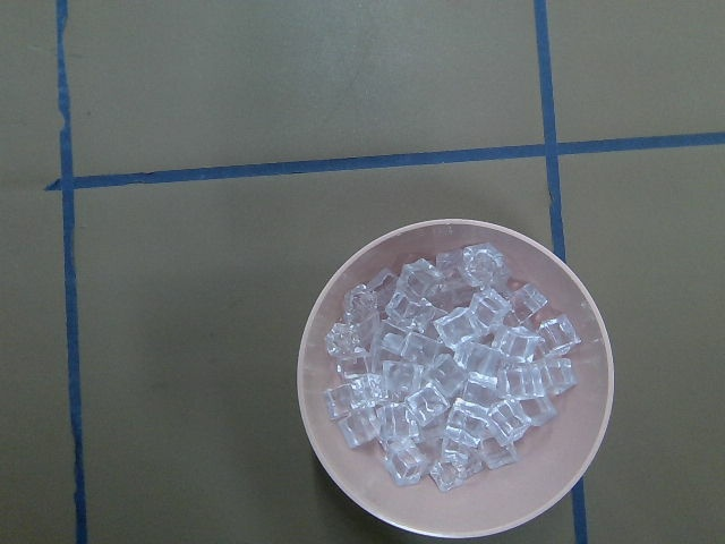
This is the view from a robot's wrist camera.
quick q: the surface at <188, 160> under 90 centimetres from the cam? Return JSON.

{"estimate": true}

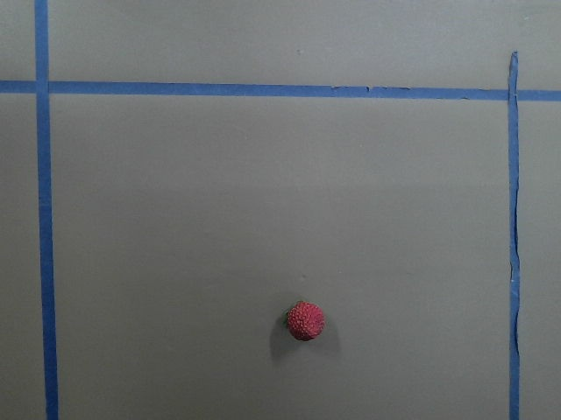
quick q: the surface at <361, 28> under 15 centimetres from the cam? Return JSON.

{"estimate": false}

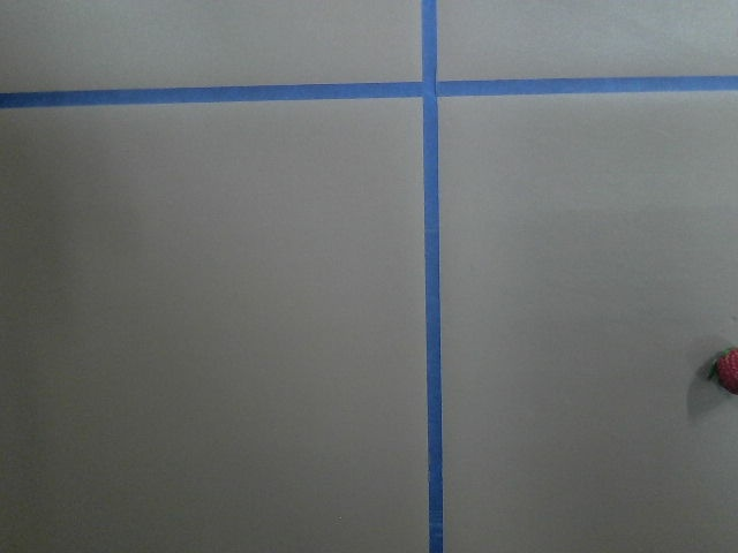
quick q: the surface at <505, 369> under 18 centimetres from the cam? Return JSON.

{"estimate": false}

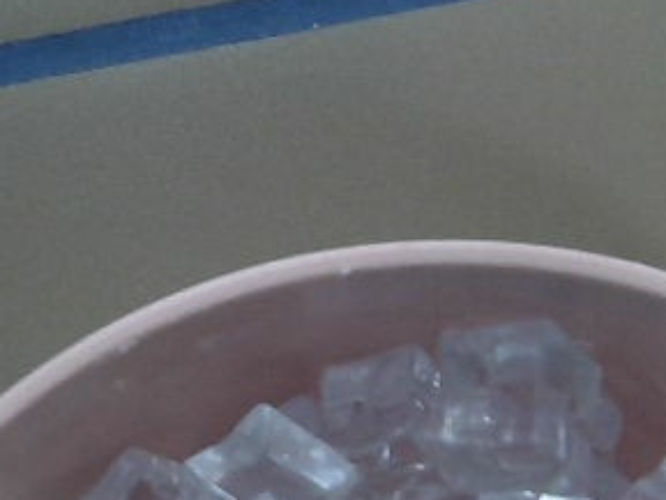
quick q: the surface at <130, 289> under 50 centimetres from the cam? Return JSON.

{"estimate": true}

